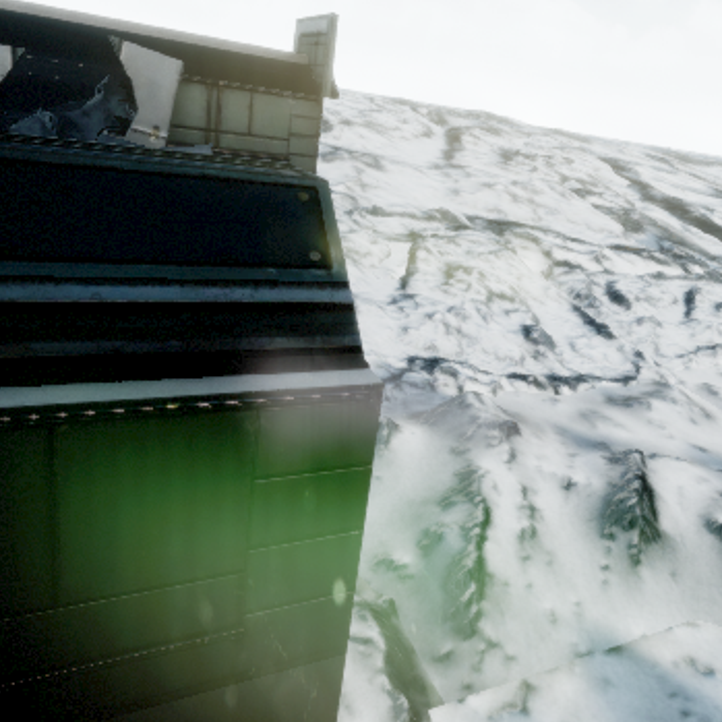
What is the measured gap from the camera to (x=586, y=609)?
20.6ft

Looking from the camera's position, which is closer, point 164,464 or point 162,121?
point 164,464

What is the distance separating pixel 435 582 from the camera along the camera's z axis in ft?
20.3

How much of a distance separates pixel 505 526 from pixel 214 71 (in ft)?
40.2

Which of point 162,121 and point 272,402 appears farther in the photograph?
point 162,121

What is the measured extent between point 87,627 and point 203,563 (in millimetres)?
604

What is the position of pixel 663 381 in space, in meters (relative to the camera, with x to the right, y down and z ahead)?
(5.28, 0.35, 11.10)

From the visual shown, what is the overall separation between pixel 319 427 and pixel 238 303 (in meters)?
0.83

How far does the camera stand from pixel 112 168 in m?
3.81

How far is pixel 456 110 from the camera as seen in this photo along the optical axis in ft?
110

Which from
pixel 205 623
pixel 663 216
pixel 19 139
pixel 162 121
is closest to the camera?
pixel 205 623

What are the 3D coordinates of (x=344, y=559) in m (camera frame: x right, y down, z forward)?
(-0.08, 1.17, 4.03)

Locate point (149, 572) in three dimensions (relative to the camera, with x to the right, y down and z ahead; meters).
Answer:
(-1.05, 1.06, 3.55)

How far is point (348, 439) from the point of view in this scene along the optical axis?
146 inches

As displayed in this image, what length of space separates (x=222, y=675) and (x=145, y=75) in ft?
42.2

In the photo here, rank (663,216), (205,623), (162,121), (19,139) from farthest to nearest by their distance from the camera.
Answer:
1. (663,216)
2. (162,121)
3. (19,139)
4. (205,623)

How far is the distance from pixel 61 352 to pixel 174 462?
0.75 m

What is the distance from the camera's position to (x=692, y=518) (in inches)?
289

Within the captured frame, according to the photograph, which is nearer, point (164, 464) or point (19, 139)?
point (164, 464)

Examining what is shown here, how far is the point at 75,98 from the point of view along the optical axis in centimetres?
1704

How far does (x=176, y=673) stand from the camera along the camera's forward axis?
12.7 feet

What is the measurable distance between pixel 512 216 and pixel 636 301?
5530mm

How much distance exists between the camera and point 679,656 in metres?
5.99
